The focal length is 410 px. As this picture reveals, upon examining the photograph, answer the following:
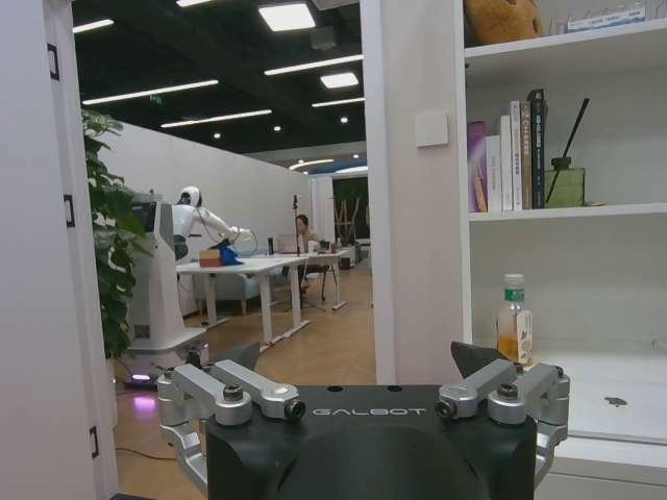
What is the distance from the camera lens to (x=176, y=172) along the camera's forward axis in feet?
15.61

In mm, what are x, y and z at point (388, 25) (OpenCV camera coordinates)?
(154, -641, 1141)

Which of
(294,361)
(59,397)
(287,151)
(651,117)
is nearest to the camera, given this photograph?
(651,117)

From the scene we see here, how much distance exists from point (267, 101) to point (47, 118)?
5887mm

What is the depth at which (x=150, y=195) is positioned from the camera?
2.81 metres

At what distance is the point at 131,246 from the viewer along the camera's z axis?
238.9cm

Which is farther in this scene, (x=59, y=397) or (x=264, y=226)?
(x=264, y=226)

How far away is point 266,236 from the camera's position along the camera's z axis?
249.65 inches

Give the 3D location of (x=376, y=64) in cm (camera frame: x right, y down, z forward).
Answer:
(12.3, -53.7, 115.0)

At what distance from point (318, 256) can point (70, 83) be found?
10.271 ft

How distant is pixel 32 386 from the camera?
144.9 cm

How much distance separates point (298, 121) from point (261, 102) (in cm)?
75.6

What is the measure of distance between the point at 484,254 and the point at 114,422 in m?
2.27

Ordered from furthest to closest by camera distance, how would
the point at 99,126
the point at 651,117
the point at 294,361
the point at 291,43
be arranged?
the point at 291,43 → the point at 294,361 → the point at 99,126 → the point at 651,117

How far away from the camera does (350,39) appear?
19.672 feet

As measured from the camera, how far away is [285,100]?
7018 mm

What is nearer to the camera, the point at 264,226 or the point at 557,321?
the point at 557,321

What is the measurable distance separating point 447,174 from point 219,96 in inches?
273.90

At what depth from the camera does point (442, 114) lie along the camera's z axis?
3.660 feet

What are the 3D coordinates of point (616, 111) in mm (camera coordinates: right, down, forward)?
(695, -351, 998)

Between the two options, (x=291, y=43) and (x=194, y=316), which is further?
(x=291, y=43)

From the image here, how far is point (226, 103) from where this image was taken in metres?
7.15

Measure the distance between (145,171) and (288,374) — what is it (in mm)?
2774
